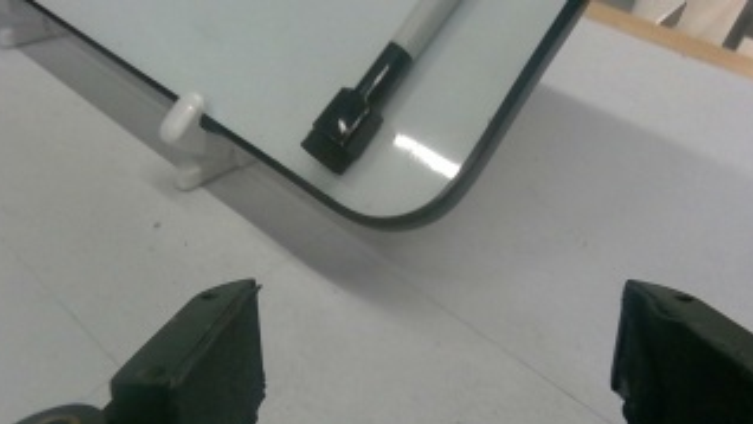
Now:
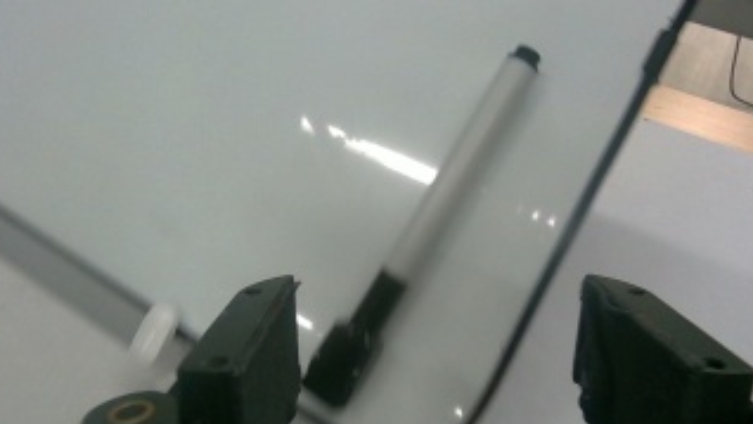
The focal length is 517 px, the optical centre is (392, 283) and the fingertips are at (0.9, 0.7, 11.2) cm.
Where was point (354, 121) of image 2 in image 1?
out of view
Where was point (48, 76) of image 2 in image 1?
out of view
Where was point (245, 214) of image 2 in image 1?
[273, 18]
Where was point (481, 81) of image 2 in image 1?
out of view
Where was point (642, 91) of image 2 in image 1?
out of view
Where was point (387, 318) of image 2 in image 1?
[388, 98]
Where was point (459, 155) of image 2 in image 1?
out of view
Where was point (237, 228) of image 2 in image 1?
[265, 30]
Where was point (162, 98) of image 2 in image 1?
out of view
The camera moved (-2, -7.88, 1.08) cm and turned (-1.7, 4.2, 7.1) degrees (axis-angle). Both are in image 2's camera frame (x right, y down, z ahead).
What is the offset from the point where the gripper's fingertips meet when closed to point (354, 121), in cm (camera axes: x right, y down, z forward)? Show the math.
Match in image 1: out of view, so can't triangulate
Estimated depth ≈ 17.1 cm
Right of the camera = (x - centre x) × depth / focal length = (354 - 392) × 17.1 / 517 = -1.3 cm
Down from the camera = (y - centre y) × depth / focal length = (121 - 283) × 17.1 / 517 = -5.4 cm
Offset = (right, down, depth) - fingertips = (-1.3, -5.4, 17.1) - (0.9, 0.7, 11.2) = (-2.2, -6.1, 5.9) cm
Between the fingers? no
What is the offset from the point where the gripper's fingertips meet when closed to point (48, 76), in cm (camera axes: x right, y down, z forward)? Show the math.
Match in image 1: out of view, so can't triangulate
Estimated depth ≈ 21.4 cm
Right of the camera ≈ -14.4 cm
Down from the camera ≈ -8.7 cm
Offset = (right, down, depth) - fingertips = (-14.4, -8.7, 21.4) - (0.9, 0.7, 11.2) = (-15.3, -9.4, 10.2) cm
Between the fingers? no
